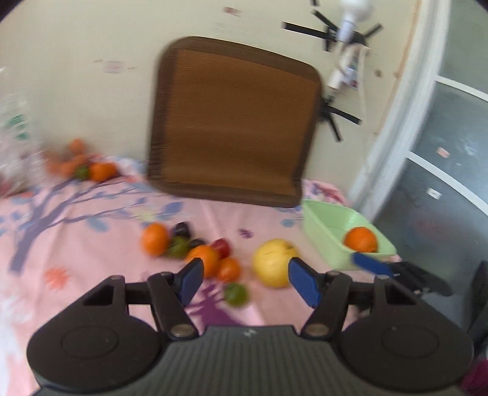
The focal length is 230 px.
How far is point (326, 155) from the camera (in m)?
0.621
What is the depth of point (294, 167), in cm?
57.2
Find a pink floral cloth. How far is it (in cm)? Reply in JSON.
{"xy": [66, 235], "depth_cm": 22.0}
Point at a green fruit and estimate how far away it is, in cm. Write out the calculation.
Location: (236, 296)
Endpoints: (224, 295), (248, 294)
Span in pixels = √((248 − 224)² + (295 − 294)²) = 24 px
True span ≈ 2.6 cm
Distance = focal length × true span ÷ span in pixels = 230 × 2.6 ÷ 24 = 24.9 cm
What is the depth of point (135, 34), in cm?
30.1
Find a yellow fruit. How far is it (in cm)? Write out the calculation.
Location: (271, 257)
Endpoints: (265, 285), (282, 239)
Span in pixels = √((282 − 265)² + (285 − 239)²) = 49 px
True span ≈ 6.0 cm
Distance = focal length × true span ÷ span in pixels = 230 × 6.0 ÷ 49 = 28.2 cm
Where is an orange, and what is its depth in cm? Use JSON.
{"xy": [361, 239], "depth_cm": 35.9}
